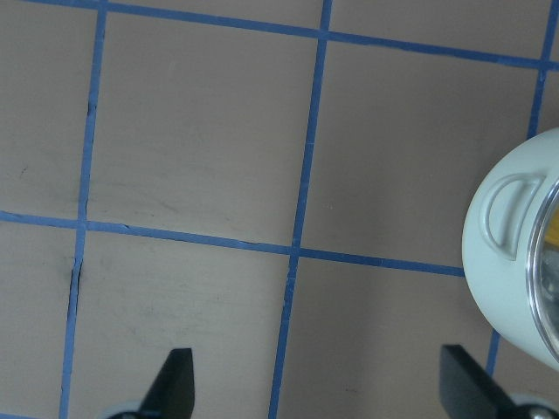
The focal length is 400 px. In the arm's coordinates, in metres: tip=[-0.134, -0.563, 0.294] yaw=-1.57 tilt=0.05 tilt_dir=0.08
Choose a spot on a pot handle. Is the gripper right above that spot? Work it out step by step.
Pot handle: pixel (530, 179)
Spot straight below the gripper: (294, 247)
Offset right in the image: about 0.198 m
Offset up in the image: about 0.072 m
Image right, in the arm's axes = (cos(yaw), sin(yaw)) = (cos(-1.57), sin(-1.57)) = (0.001, -1.000)
Image up, in the arm's axes = (-sin(yaw), cos(yaw)) = (1.000, 0.001)
Move = offset right * image right + offset up * image up = 0.198 * (0.001, -1.000) + 0.072 * (1.000, 0.001) = (0.072, -0.198) m
New position = tip + move = (-0.134, -0.563) + (0.072, -0.198) = (-0.062, -0.761) m
Length of the move = sqrt(0.072^2 + (-0.198)^2) = 0.211 m
Lined up (within 0.02 m)? 0.211 >= 0.02, so no
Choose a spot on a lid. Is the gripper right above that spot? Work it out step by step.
Lid: pixel (540, 242)
Spot straight below the gripper: (294, 247)
Offset right in the image: about 0.196 m
Offset up in the image: about 0.021 m
Image right, in the arm's axes = (cos(yaw), sin(yaw)) = (cos(-1.57), sin(-1.57)) = (0.001, -1.000)
Image up, in the arm's axes = (-sin(yaw), cos(yaw)) = (1.000, 0.001)
Move = offset right * image right + offset up * image up = 0.196 * (0.001, -1.000) + 0.021 * (1.000, 0.001) = (0.021, -0.196) m
New position = tip + move = (-0.134, -0.563) + (0.021, -0.196) = (-0.113, -0.759) m
Length of the move = sqrt(0.021^2 + (-0.196)^2) = 0.197 m
Lined up (within 0.02 m)? 0.197 >= 0.02, so no
